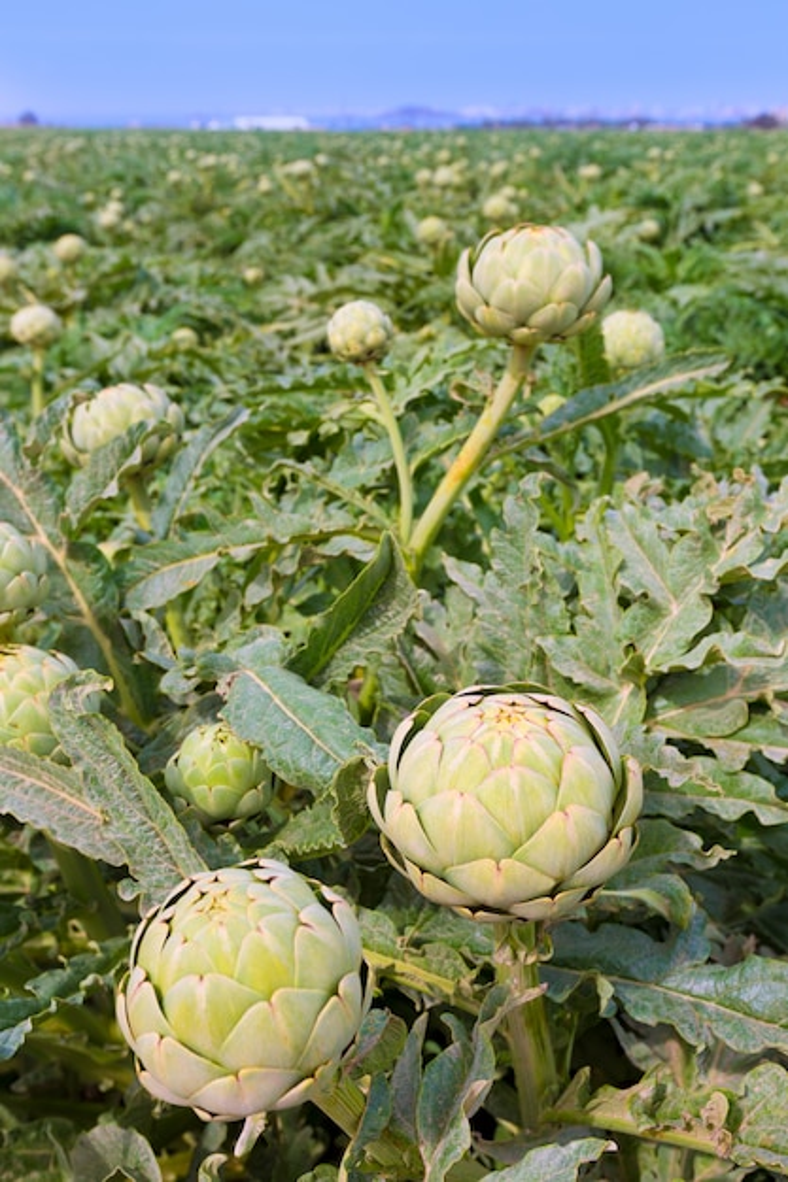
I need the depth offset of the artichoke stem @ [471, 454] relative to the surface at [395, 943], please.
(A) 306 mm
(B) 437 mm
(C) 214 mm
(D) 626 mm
(C) 214 mm
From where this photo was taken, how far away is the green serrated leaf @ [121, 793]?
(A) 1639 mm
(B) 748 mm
(B) 748 mm
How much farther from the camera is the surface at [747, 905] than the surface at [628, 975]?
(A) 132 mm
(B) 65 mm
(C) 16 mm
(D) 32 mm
(A) 132 mm
